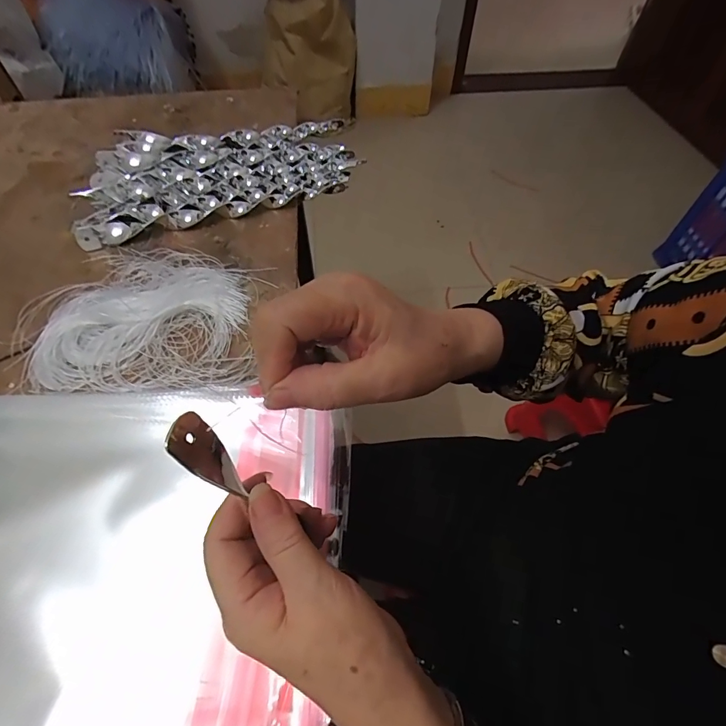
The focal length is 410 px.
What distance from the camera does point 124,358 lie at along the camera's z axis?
1.211ft

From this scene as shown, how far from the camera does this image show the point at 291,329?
179 millimetres

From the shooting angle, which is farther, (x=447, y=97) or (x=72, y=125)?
(x=447, y=97)

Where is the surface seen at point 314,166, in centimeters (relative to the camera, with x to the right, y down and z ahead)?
(-5.8, -23.6, 49.1)

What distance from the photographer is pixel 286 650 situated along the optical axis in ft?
0.589

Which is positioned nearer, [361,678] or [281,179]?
[361,678]

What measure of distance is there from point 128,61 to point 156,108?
1.100 meters

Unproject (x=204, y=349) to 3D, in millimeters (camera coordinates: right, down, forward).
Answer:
(-146, -12, 375)

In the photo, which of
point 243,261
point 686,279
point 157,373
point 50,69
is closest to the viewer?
point 686,279

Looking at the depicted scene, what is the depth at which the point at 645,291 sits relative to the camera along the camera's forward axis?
297mm

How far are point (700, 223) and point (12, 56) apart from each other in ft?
7.006

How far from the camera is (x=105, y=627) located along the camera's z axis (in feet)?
0.859

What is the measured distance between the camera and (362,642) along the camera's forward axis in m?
0.181

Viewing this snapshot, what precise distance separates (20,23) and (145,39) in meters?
0.340

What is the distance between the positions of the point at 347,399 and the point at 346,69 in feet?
6.398

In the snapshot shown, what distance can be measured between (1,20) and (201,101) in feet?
3.665

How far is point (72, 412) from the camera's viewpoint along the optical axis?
332 mm

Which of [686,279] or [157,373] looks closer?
[686,279]

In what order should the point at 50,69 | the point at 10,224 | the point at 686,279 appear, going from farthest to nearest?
1. the point at 50,69
2. the point at 10,224
3. the point at 686,279

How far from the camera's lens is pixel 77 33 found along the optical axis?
1.264 m

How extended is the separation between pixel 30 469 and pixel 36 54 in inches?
62.81

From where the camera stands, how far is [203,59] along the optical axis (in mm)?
1827

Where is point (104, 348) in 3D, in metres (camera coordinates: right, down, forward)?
(-0.237, -0.014, 0.376)
